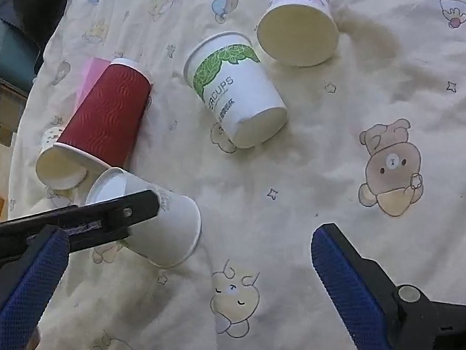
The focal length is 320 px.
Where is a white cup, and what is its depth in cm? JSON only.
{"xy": [224, 70], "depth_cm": 25.4}
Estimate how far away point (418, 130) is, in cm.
18.3
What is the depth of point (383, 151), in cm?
19.8
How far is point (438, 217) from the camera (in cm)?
15.0
